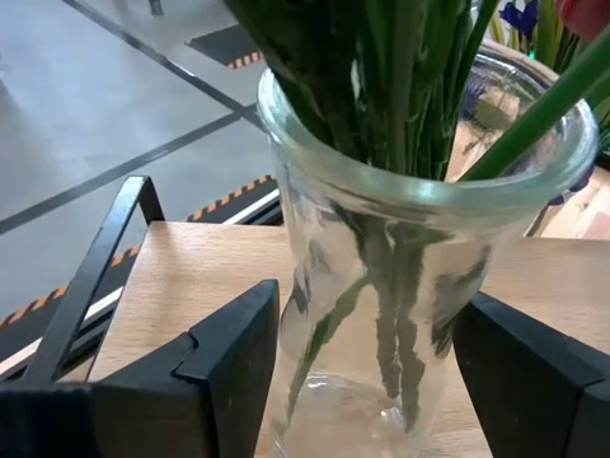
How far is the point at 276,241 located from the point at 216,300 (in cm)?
4.7

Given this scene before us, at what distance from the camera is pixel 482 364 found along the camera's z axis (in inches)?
3.34

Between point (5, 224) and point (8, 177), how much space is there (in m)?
0.29

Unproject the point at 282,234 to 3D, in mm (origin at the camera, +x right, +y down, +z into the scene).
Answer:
(-12, 3, 229)

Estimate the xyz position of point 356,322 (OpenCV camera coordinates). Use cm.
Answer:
(1.1, 2.0, 8.8)

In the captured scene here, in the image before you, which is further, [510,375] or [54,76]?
[54,76]

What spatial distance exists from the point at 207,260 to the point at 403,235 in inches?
6.48

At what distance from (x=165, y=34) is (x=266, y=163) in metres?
1.52

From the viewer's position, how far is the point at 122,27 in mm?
2829

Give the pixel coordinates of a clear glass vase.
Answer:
(413, 267)

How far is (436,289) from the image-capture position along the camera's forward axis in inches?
3.03

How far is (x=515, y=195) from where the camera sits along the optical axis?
5.9 centimetres

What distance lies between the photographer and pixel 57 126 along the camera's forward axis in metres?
2.03

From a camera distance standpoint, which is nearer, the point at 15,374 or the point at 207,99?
the point at 15,374

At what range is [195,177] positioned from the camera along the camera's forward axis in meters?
1.79

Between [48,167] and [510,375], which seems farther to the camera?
[48,167]

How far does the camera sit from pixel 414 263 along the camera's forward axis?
0.07 metres

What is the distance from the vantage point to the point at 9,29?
2734mm
